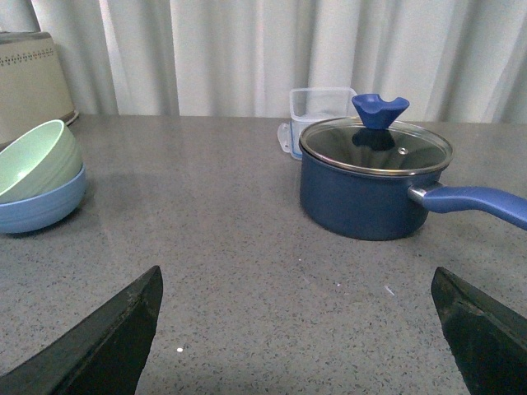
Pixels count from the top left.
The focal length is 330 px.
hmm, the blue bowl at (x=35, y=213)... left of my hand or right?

left

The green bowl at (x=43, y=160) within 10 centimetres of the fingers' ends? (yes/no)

no

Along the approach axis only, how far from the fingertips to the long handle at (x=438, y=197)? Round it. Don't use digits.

eighteen centimetres

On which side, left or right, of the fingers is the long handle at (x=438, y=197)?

right

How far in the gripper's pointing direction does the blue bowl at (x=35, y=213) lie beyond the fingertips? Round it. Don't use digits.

twenty-two centimetres

